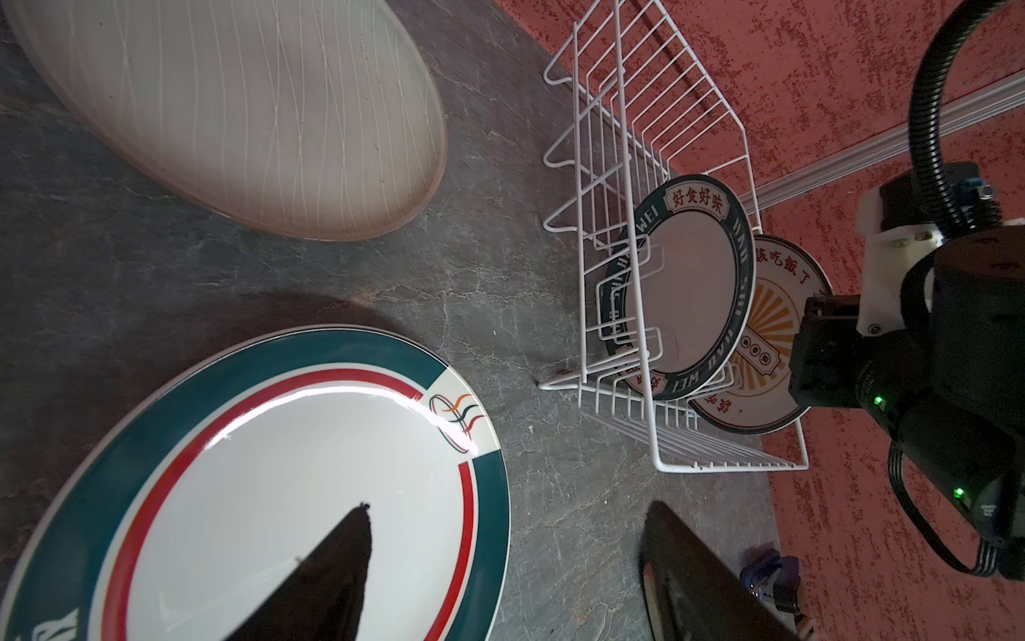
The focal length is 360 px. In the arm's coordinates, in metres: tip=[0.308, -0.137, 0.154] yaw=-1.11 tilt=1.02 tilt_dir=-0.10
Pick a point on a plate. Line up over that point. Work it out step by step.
Plate: pixel (325, 419)
Where the gripper would land: (342, 487)
Error right in the picture: about -0.014 m
Error up in the picture: about 0.032 m
Picture right, in the arm's axes = (cos(yaw), sin(yaw)) = (cos(-1.11), sin(-1.11)) = (0.445, -0.896)
Picture up, in the arm's axes = (-sin(yaw), cos(yaw)) = (0.896, 0.445)
Move = error right * picture right + error up * picture up = -0.014 * (0.445, -0.896) + 0.032 * (0.896, 0.445) = (0.022, 0.027) m
Goal = tip + move = (0.308, -0.137) + (0.022, 0.027) = (0.330, -0.110) m
Distance to move = sqrt(0.022^2 + 0.027^2) = 0.035 m
Already lined up (within 0.02 m)? 0.035 >= 0.02, so no
